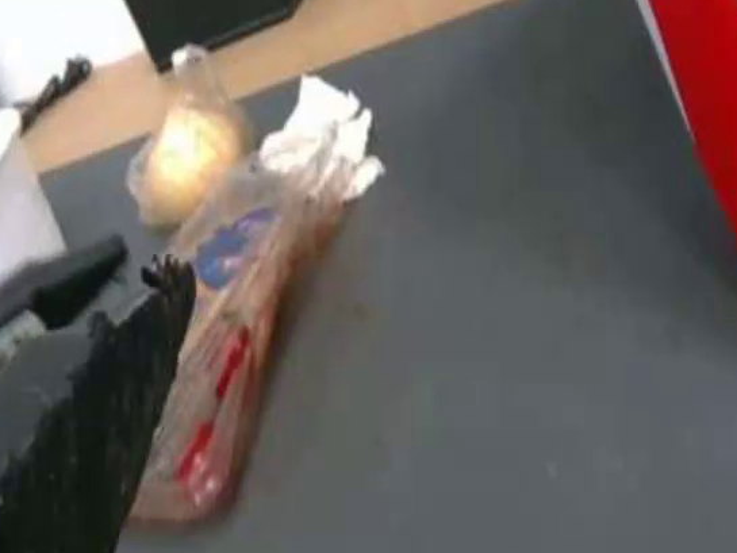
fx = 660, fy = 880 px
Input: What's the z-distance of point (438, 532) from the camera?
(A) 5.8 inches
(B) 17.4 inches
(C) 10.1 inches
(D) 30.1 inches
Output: C
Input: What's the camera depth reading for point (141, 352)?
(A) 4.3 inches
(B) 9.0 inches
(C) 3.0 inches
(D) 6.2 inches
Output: A
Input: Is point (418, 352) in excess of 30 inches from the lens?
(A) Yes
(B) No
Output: B
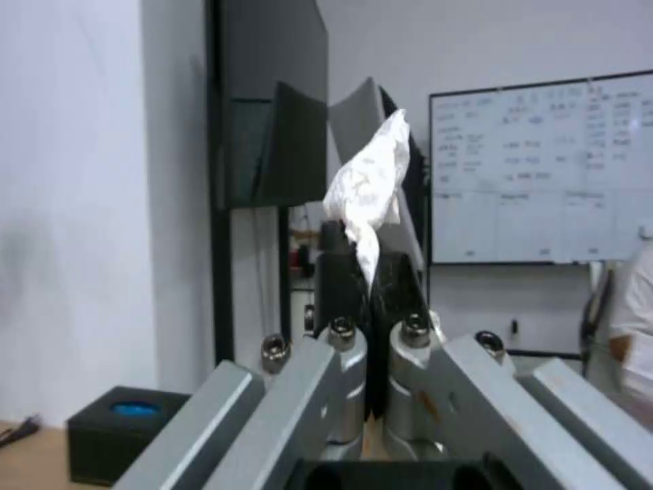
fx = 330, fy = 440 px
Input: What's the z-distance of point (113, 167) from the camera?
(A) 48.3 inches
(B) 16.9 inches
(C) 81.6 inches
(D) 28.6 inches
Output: D
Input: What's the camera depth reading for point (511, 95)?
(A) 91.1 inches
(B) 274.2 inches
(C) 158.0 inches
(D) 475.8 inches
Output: A
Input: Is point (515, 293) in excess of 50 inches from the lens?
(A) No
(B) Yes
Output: B
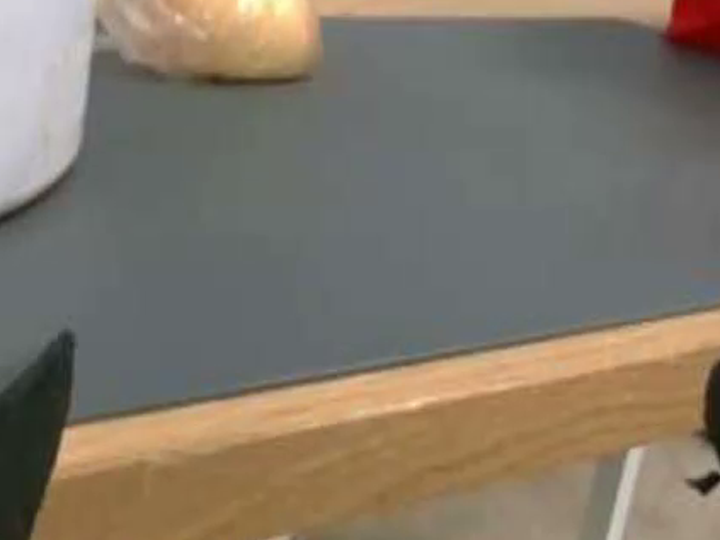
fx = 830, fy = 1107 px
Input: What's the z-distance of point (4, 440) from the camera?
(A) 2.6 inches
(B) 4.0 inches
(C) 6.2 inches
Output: B
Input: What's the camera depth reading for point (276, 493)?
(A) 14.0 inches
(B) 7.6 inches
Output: B
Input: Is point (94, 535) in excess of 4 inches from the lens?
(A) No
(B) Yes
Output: B
